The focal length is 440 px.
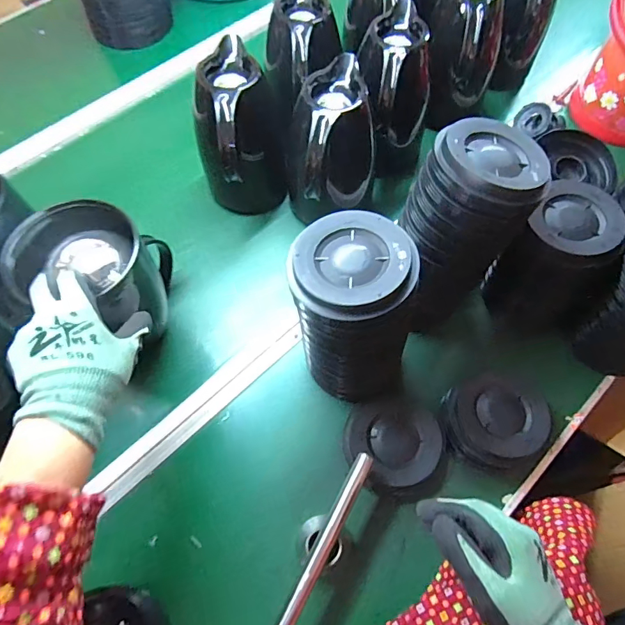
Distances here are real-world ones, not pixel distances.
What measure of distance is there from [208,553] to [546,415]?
1.400 feet

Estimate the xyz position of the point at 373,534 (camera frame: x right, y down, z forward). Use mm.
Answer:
(72, 259, 504)

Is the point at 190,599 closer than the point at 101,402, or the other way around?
the point at 101,402

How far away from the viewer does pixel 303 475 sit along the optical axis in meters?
0.54

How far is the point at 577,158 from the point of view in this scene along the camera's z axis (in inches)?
24.20

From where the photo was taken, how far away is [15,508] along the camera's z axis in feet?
0.96

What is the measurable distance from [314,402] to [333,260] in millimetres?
230

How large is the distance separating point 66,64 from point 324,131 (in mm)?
696

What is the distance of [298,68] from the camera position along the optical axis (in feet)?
1.98

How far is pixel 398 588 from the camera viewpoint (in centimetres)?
48.8

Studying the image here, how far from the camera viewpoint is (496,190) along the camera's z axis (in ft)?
1.39

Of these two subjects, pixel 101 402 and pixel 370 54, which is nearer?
pixel 101 402

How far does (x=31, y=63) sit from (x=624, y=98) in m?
1.06

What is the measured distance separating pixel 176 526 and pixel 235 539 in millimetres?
69

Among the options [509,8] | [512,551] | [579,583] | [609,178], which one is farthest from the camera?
[509,8]

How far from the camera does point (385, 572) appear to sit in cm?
49.3

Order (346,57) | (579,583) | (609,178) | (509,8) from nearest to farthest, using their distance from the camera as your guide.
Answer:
(579,583) < (346,57) < (609,178) < (509,8)

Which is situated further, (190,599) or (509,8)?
(509,8)

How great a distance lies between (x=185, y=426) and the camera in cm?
54.8

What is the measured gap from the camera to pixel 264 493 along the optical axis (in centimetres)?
53.1

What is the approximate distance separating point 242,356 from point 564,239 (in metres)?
0.42

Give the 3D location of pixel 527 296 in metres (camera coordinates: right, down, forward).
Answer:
(0.296, -0.022, 0.598)

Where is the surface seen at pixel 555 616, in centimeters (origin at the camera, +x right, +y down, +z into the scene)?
(18.8, 23.5, 32.7)
